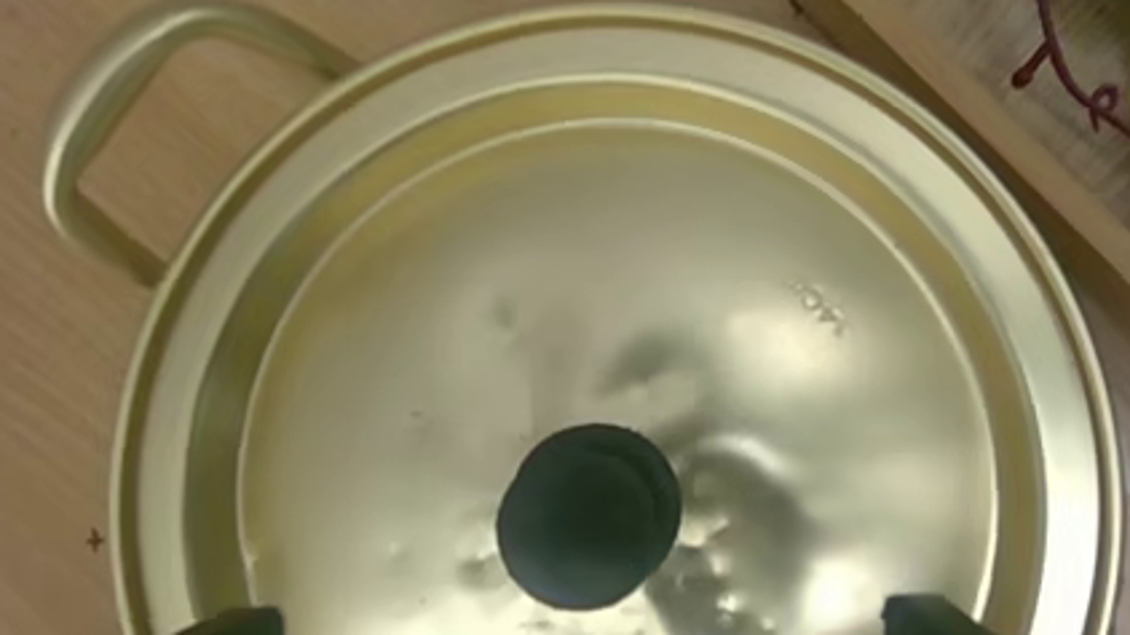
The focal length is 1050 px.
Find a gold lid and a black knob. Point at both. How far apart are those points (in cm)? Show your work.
Gold lid: pixel (635, 271), depth ≈ 17.8 cm
Black knob: pixel (593, 518), depth ≈ 15.0 cm
Gap across the image ≈ 3.9 cm
Depth gap = 17.8 - 15.0 = 2.8 cm
Total distance = sqrt(gap across the image^2 + depth gap^2) = sqrt(3.9^2 + 2.8^2) = 4.8 cm
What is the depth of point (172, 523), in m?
0.178
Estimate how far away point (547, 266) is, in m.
0.178
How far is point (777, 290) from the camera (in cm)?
17.8
